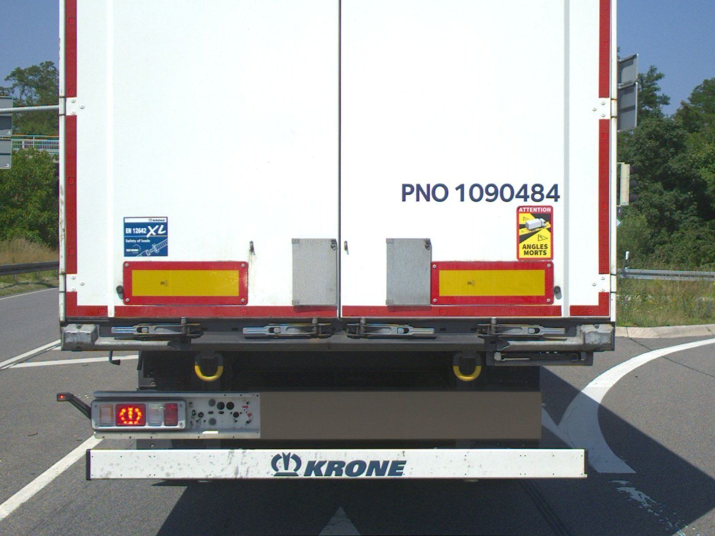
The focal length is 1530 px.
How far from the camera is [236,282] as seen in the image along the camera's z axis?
695 centimetres

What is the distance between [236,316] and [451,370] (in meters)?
2.30

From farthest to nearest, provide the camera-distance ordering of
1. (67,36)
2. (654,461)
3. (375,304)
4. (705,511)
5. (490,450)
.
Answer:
(654,461) → (490,450) → (705,511) → (375,304) → (67,36)

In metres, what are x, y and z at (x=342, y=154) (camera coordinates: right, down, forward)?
(-0.07, -0.54, 7.37)

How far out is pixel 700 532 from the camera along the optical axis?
8.22m

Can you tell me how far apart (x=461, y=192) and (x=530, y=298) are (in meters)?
0.69

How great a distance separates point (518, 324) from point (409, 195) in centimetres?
77

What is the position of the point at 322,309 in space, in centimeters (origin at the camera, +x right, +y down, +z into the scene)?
(-17, 20, 726)

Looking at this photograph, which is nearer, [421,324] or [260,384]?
[421,324]

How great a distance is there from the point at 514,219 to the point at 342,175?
86cm

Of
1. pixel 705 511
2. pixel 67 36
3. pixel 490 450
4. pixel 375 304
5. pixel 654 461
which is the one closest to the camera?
pixel 67 36

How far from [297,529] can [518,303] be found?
1826 mm

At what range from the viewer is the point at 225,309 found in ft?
22.8

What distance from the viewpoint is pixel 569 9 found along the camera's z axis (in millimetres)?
7362

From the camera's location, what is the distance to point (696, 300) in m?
27.6

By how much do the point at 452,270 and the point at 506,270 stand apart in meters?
0.26

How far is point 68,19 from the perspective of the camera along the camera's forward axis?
672 centimetres

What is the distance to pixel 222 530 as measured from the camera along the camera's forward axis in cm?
786

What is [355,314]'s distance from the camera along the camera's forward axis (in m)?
6.97

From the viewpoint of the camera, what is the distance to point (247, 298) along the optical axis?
6.97 metres

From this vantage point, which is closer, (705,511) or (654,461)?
(705,511)

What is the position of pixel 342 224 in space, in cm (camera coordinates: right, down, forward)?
(-7, -21, 731)

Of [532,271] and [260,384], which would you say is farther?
[260,384]
